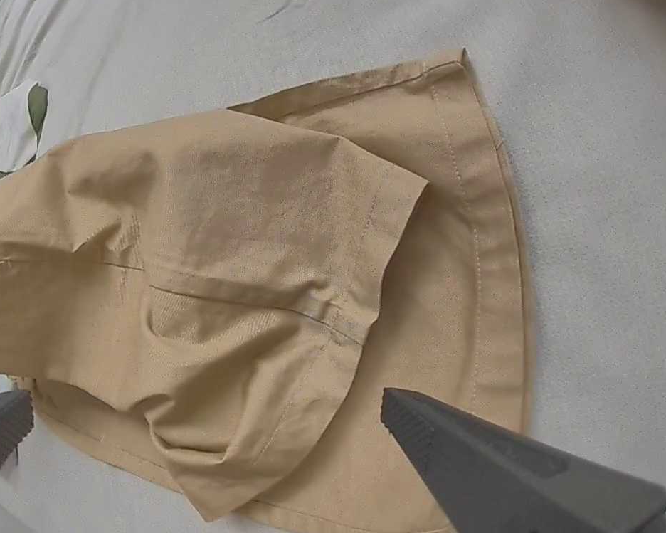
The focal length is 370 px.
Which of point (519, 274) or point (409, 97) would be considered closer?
point (519, 274)

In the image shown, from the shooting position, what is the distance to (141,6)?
0.990 feet

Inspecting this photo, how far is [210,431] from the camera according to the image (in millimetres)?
176

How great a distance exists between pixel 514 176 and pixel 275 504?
0.686ft

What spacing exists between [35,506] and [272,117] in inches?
19.61

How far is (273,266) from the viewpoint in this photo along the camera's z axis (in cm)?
18.7

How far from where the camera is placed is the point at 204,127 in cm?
18.4

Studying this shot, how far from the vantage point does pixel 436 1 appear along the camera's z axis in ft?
0.608

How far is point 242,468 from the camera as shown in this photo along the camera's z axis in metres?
0.170

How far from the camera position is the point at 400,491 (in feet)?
0.567

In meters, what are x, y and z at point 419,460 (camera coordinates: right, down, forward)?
(0.024, 0.048, 0.092)

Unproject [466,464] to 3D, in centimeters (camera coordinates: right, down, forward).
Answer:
(3.0, 4.1, 7.5)

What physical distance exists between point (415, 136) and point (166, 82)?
22.7cm

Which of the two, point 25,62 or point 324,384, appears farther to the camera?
point 25,62

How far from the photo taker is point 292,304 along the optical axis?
19.4cm

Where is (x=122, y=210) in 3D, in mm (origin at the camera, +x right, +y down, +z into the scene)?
(-136, -35, 212)

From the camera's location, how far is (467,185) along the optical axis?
0.171 meters

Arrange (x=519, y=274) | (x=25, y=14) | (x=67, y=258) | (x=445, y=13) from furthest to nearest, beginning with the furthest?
(x=25, y=14) > (x=67, y=258) > (x=445, y=13) > (x=519, y=274)

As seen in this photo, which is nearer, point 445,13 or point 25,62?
point 445,13

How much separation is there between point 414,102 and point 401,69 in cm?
2.2

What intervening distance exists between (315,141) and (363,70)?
60mm

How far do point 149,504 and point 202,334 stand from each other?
0.588 feet

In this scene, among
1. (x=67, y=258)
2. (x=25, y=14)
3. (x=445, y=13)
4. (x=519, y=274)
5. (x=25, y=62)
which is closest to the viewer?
(x=519, y=274)
